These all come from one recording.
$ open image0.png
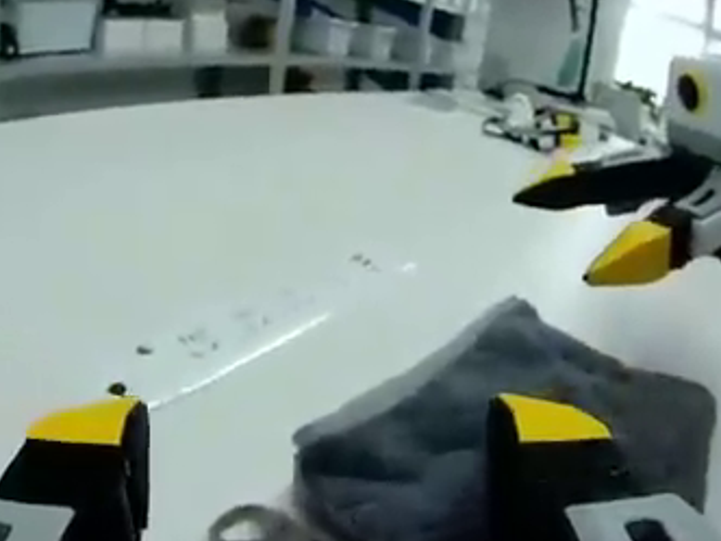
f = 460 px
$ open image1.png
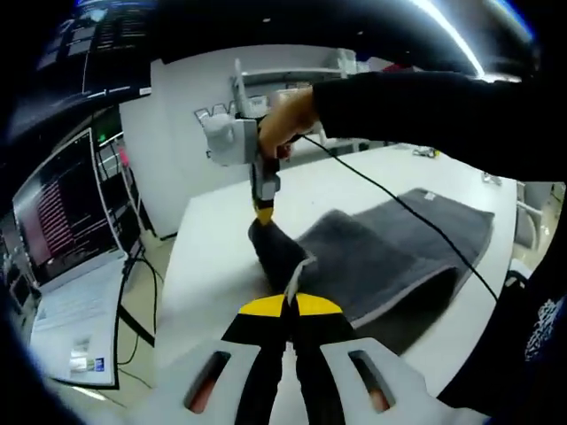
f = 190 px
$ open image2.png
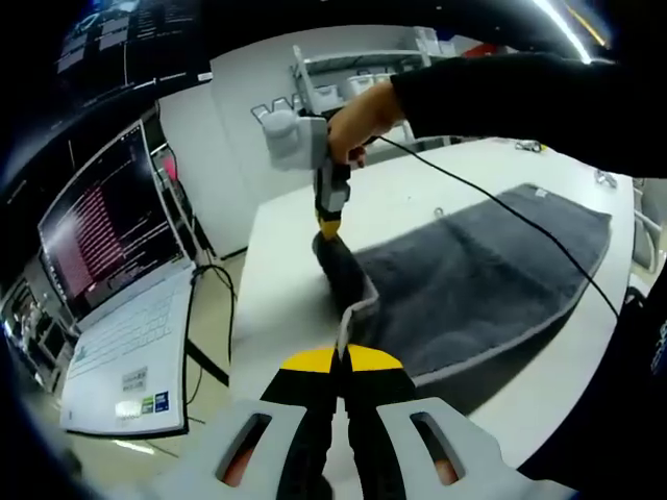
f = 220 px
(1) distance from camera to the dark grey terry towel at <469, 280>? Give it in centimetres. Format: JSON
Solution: {"value_cm": 27.3}
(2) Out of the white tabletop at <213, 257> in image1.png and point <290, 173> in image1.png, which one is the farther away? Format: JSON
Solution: {"value": "point <290, 173> in image1.png"}
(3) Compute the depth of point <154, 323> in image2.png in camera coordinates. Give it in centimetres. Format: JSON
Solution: {"value_cm": 17.7}
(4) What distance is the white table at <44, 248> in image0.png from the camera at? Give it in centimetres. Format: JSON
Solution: {"value_cm": 29.4}
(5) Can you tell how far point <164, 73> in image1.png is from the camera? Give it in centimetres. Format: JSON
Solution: {"value_cm": 163.0}
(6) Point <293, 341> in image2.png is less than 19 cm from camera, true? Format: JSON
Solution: {"value": false}
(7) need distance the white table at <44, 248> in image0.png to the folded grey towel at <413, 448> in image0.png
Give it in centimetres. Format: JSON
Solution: {"value_cm": 30.5}
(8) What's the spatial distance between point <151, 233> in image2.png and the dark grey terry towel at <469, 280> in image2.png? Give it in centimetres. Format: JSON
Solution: {"value_cm": 46.0}
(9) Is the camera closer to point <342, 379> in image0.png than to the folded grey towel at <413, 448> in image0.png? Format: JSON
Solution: {"value": false}
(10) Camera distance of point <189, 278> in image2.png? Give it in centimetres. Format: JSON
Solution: {"value_cm": 24.4}
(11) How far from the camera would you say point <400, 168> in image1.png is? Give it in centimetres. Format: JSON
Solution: {"value_cm": 79.9}
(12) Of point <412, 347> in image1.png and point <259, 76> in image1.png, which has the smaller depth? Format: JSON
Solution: {"value": "point <412, 347> in image1.png"}
